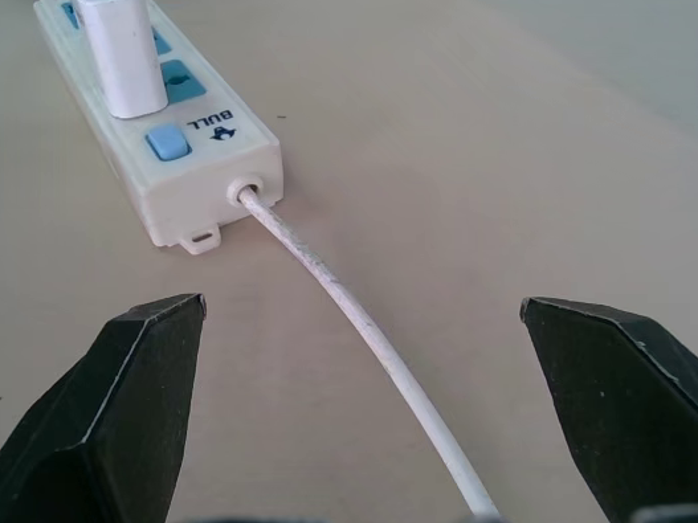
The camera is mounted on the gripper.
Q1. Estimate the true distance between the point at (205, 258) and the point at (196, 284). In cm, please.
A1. About 1.3 cm

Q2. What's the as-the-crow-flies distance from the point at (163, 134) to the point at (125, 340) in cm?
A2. About 14.6 cm

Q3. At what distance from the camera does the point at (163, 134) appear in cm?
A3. About 19.7 cm

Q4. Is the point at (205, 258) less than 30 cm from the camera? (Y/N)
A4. Y

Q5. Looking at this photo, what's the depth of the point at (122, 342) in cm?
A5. About 7.0 cm

